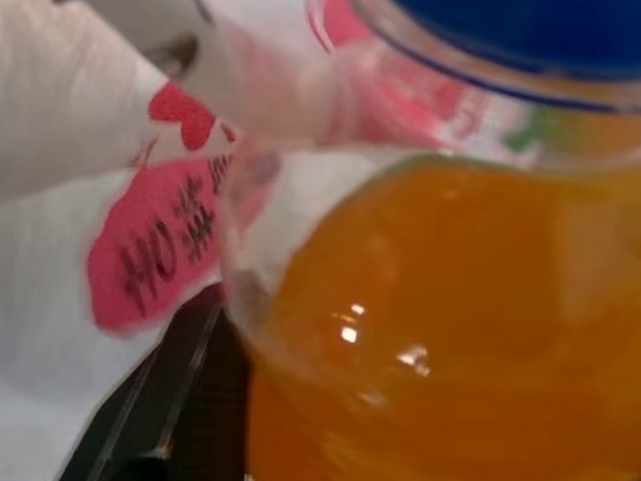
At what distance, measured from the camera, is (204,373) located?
0.07 meters

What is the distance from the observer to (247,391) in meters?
0.07

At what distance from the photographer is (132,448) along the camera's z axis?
0.07 metres

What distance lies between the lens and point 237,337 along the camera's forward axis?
2.89 inches

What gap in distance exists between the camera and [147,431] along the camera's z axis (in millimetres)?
65

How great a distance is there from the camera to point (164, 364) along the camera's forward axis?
2.84 inches

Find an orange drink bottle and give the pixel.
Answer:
(506, 320)

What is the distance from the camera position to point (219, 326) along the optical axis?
73mm

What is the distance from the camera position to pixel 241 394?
73mm
